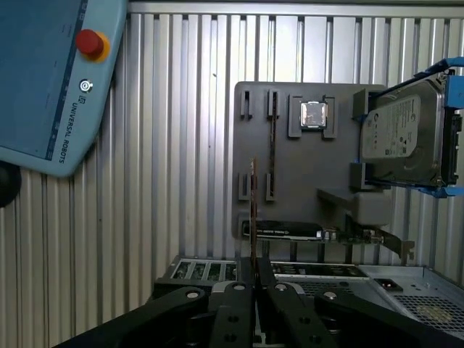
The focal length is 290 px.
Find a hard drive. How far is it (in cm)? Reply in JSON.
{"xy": [409, 130], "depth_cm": 28.0}
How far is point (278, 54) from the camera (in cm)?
39.0
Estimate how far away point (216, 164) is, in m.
0.40
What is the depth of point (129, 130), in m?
0.40
